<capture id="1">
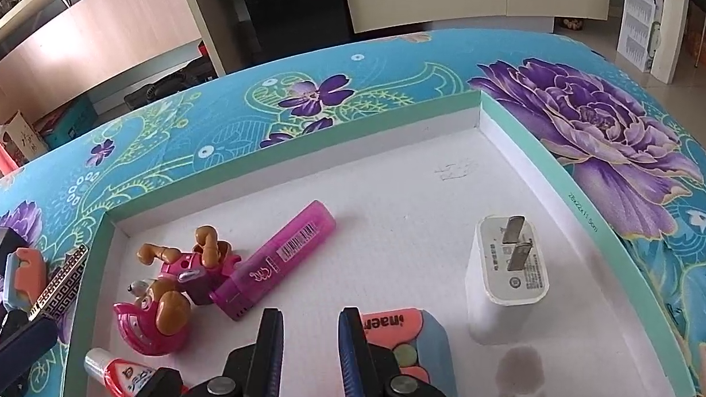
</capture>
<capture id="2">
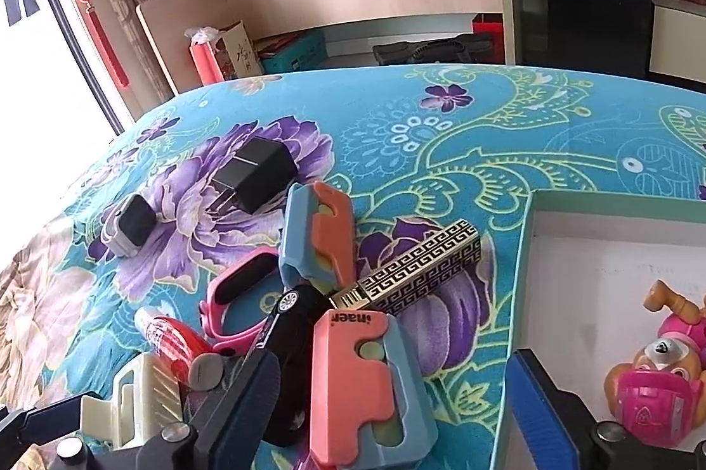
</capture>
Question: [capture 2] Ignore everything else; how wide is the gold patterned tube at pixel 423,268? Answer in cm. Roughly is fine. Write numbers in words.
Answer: two centimetres

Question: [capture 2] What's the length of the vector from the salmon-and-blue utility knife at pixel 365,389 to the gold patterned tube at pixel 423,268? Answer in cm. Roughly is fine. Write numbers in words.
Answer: six centimetres

